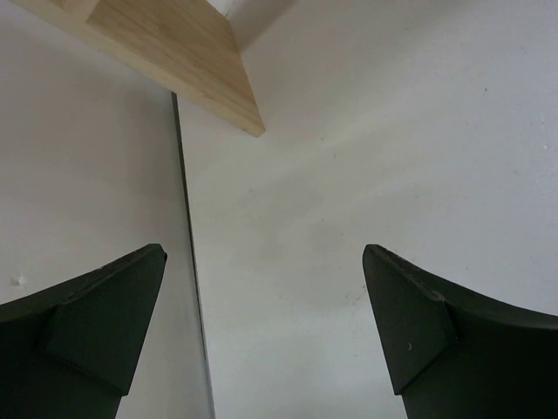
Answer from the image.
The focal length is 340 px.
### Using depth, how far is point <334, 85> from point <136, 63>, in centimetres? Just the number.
18.4

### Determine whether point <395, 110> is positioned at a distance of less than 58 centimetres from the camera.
Yes.

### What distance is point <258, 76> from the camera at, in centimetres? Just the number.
40.5

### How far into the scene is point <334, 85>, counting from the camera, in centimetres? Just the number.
34.1

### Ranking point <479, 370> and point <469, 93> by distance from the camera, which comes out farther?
point <469, 93>

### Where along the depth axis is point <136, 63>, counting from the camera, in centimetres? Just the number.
26.0

